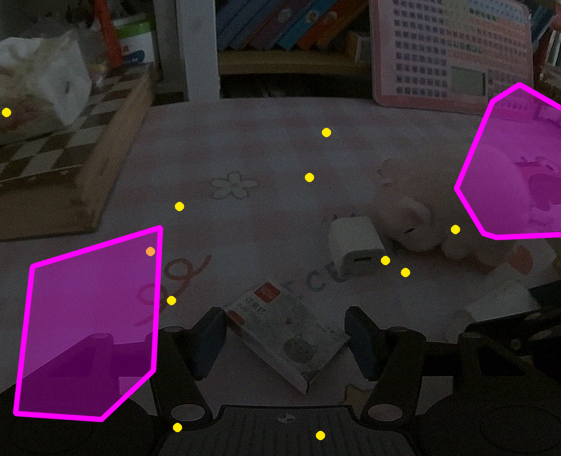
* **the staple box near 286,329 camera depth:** 14 cm
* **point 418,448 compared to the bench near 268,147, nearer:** Point 418,448
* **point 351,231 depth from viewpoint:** 20 cm
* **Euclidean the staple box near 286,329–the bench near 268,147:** 21 cm
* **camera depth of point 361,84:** 48 cm
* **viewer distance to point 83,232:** 22 cm
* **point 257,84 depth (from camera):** 44 cm
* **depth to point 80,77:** 26 cm
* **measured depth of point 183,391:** 7 cm
